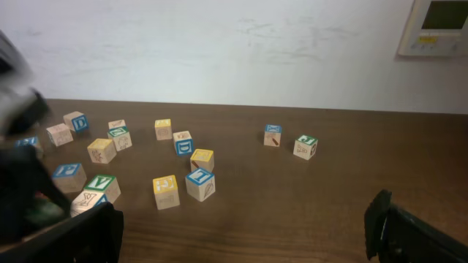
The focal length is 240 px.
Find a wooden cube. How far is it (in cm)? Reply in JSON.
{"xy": [164, 183], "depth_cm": 32.3}
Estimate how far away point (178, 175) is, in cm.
38.5
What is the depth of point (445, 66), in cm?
55.0
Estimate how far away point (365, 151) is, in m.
0.45
